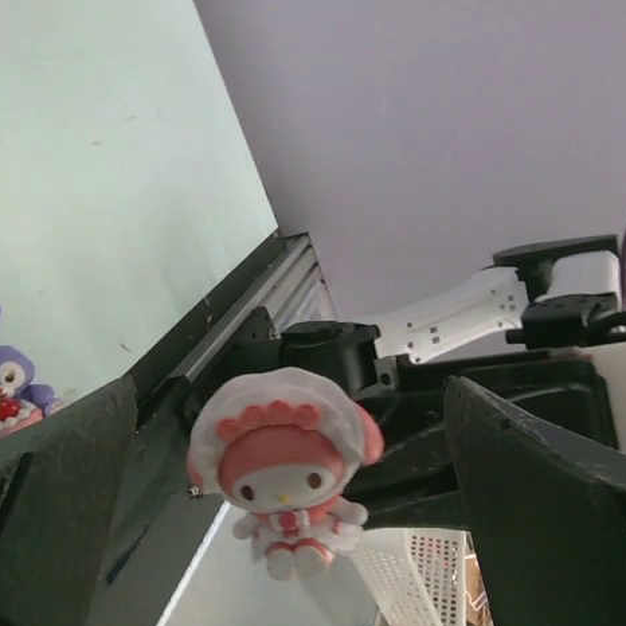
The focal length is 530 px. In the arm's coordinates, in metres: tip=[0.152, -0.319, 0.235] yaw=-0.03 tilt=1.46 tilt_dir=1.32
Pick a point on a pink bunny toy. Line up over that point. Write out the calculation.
Pink bunny toy: pixel (281, 439)
Going straight down, the gripper lands at: (286, 388)
Offset right in the image ≈ 0.003 m
Offset up in the image ≈ -0.014 m
Image right, in the arm's axes = (cos(yaw), sin(yaw)) = (cos(-0.03), sin(-0.03)) = (1.000, -0.030)
Image up, in the arm's axes = (-sin(yaw), cos(yaw)) = (0.030, 1.000)
Move = offset right × image right + offset up × image up = 0.003 × (1.000, -0.030) + (-0.014) × (0.030, 1.000) = (0.003, -0.014) m
New position = tip + move = (0.152, -0.319) + (0.003, -0.014) = (0.155, -0.333) m
Distance to move = √(0.003² + (-0.014)²) = 0.014 m
Lined up before moving (within 0.02 m)? 0.014 < 0.02, so yes
